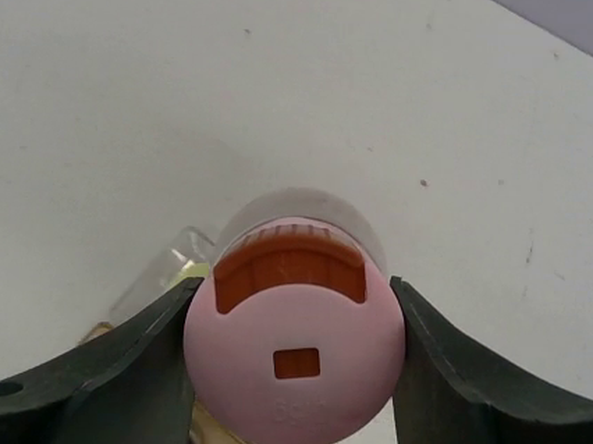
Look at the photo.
Input: With the gripper opened to 120 mm, will the pink cap fit between the fingers?
Output: Yes.
Input: At what distance from the camera does the pink cap appear?
Output: ~114 mm.
